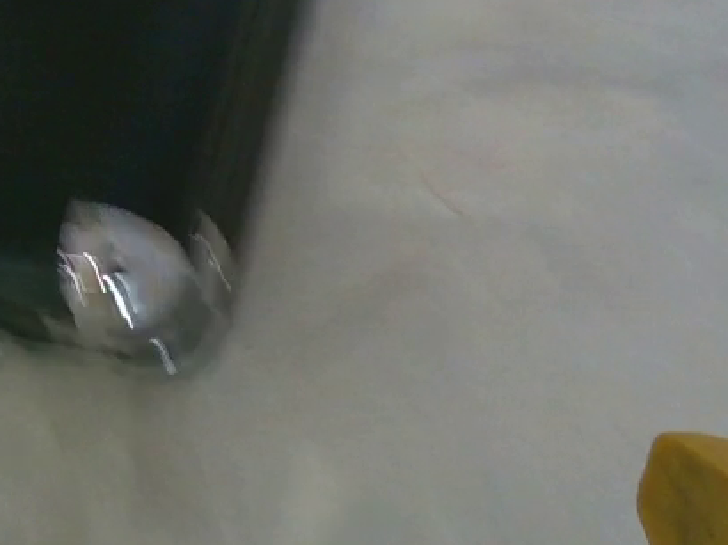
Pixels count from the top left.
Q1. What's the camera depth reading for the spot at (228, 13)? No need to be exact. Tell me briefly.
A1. Somewhere near 5 inches.

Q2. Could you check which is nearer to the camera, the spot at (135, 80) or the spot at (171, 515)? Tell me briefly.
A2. The spot at (135, 80) is the nearer one.

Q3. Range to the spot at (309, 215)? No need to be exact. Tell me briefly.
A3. Depth: 7 inches.

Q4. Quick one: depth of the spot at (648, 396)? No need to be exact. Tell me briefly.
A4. I'd estimate 6 inches.

